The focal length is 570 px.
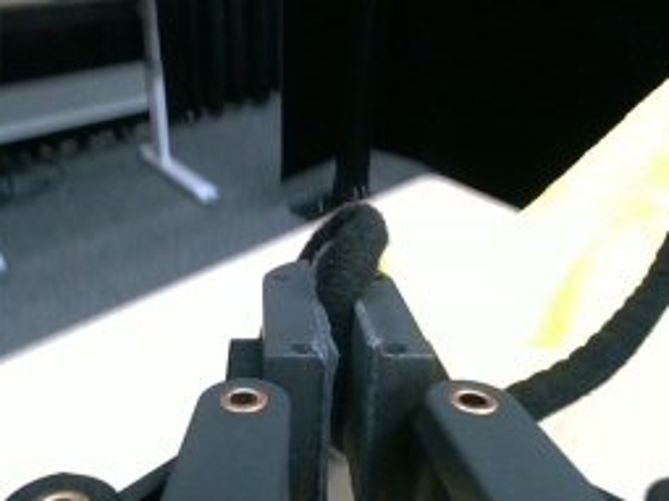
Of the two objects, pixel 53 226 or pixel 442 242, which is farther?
pixel 53 226

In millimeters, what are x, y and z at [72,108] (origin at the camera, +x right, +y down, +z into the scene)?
(-922, -498, 1924)

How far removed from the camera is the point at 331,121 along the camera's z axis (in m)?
1.674

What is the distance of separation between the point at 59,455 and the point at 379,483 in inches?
13.54

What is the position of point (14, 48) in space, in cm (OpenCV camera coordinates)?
(-112.0, -70.9, 189.8)

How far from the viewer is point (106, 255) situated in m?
1.680

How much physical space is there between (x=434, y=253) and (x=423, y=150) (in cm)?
80.1

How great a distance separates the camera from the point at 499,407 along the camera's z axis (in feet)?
0.236

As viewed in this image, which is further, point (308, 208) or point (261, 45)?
point (261, 45)

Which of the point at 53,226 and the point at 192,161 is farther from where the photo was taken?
the point at 192,161

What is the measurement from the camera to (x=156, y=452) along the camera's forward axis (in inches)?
14.19

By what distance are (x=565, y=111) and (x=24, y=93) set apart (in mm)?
1651

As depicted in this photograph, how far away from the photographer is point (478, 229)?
63.0 cm

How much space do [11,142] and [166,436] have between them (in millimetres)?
2212

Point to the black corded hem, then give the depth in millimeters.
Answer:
(352, 250), 100 millimeters

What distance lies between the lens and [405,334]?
8.4 centimetres

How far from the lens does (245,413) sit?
66 millimetres

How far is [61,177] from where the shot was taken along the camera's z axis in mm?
2082
